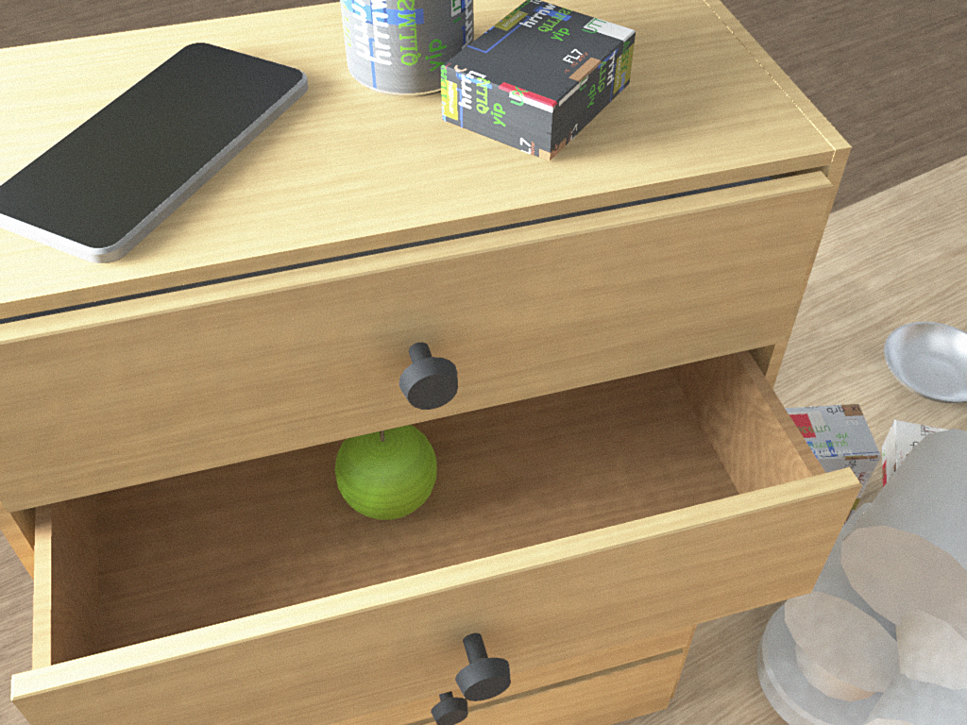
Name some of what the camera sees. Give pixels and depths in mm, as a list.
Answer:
- bowl [929,361]: 1211 mm
- box [537,76]: 464 mm

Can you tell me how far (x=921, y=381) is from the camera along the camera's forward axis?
3.900ft

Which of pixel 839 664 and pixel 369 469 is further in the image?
pixel 839 664

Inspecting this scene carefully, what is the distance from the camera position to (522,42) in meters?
0.485

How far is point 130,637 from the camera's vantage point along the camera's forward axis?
567 mm

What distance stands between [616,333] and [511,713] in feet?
1.433

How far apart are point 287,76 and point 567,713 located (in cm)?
59.0

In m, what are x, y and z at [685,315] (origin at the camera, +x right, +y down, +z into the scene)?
(0.104, -0.024, 0.516)

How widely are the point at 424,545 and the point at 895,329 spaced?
2.686 ft

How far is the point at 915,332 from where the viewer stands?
1.220m

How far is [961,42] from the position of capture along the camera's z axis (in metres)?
3.336

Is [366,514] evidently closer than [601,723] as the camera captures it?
Yes

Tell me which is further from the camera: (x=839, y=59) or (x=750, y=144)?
(x=839, y=59)

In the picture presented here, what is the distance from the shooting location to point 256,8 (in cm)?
349.6

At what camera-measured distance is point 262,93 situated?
495 mm

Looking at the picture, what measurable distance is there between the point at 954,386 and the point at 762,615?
407mm

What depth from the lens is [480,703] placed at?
0.792m

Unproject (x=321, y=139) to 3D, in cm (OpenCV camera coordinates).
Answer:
(-7.8, -10.8, 48.3)
